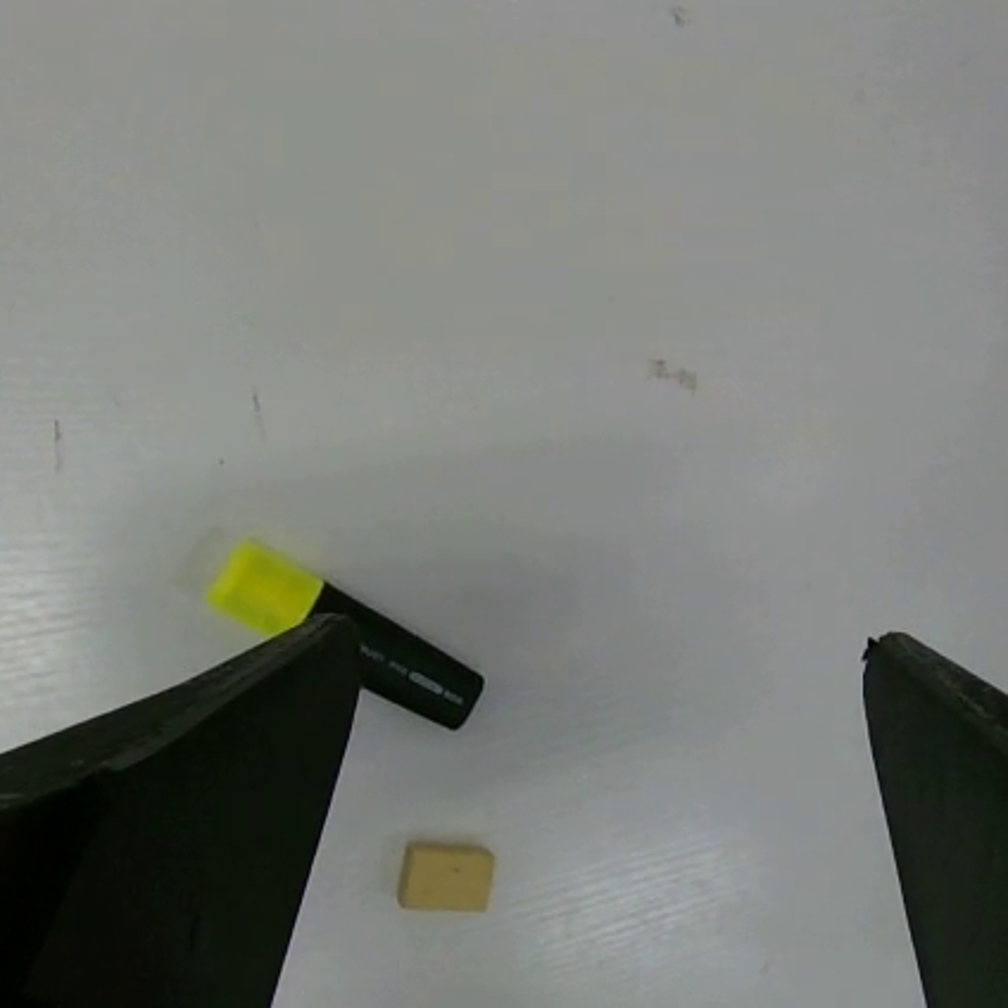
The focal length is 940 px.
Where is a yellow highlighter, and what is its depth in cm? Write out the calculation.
Position in the image: (260, 586)
Edges: (222, 567), (474, 701)
Span in the image = sqrt((474 - 222)^2 + (701 - 567)^2) = 285 px
Actual span ≈ 10.3 cm
Depth = focal length * actual span / span in the image = 940 * 10.3 / 285 = 34.0 cm
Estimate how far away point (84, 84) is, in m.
0.317
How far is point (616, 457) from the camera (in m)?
0.404
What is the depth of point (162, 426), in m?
0.324
